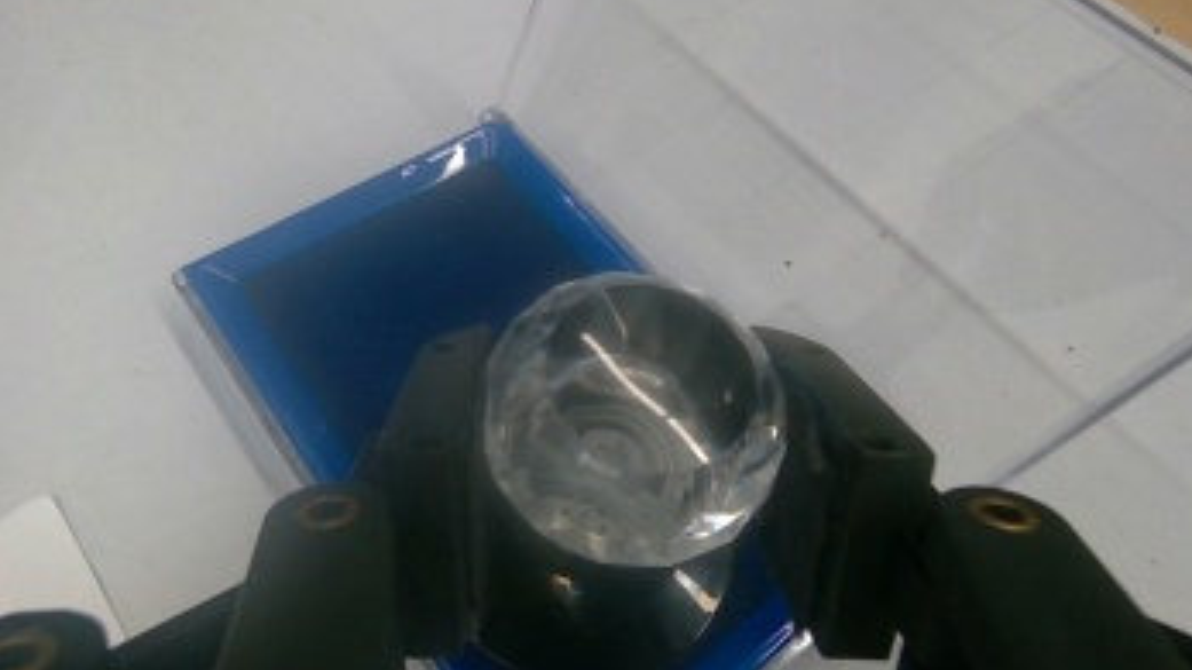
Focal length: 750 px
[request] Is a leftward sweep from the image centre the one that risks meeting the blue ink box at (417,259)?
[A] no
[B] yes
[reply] B
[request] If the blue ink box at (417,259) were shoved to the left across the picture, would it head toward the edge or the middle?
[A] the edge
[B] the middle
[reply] A
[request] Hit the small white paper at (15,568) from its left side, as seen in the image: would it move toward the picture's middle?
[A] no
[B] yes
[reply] B
